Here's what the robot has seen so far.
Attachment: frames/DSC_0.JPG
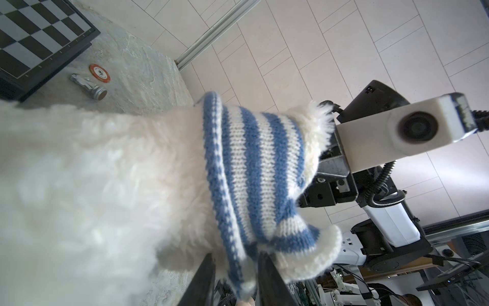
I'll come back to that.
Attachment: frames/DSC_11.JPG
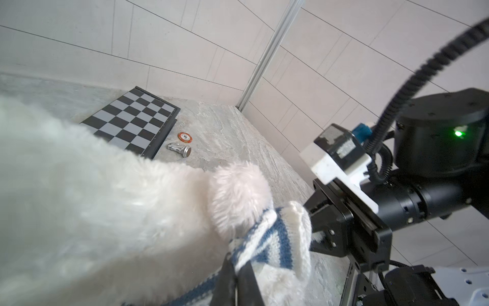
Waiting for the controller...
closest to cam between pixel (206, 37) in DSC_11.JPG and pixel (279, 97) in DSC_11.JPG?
pixel (206, 37) in DSC_11.JPG

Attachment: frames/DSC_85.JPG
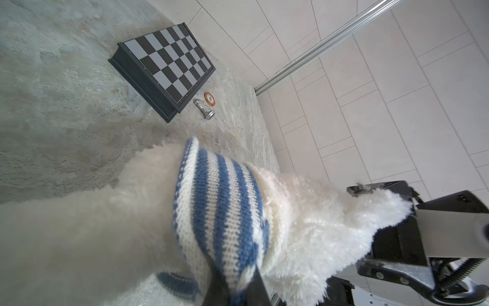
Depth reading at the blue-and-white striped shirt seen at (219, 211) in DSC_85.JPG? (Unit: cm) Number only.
8.4

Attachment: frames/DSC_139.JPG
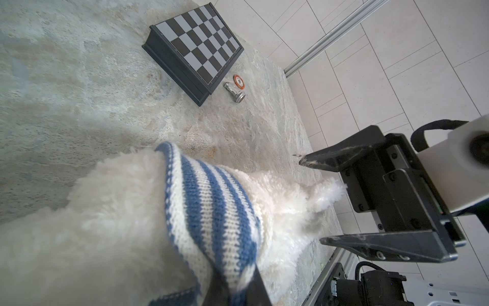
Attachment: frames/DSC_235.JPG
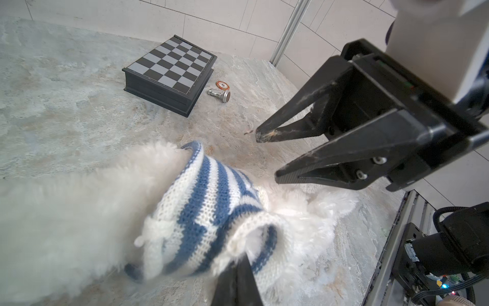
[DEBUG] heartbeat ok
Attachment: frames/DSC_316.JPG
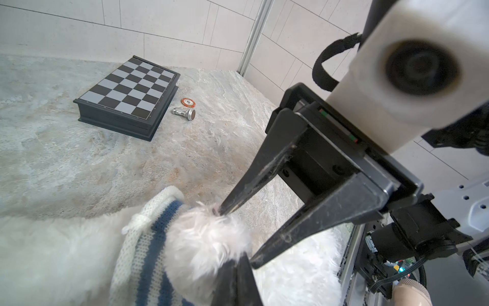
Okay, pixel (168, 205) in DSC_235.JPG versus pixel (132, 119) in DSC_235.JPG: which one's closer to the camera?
pixel (168, 205) in DSC_235.JPG

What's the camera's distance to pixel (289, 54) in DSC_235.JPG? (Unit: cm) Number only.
79.0

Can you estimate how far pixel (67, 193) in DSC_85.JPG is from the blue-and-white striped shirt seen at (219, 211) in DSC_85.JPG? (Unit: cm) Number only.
20.7

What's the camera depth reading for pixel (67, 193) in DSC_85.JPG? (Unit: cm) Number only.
18.8

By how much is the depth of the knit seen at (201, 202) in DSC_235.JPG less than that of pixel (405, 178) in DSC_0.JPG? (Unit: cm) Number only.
53.8

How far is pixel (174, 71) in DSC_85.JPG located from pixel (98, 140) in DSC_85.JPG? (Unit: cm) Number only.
19.1

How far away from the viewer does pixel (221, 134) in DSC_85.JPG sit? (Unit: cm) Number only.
48.0

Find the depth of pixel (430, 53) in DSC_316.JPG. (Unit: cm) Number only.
5.2

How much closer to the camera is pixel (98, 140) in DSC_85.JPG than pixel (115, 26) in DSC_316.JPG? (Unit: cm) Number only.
22.7

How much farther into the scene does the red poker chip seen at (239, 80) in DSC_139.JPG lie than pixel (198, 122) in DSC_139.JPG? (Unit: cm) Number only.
15.1

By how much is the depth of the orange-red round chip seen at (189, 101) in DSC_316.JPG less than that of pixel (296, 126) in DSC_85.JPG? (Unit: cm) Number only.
31.3

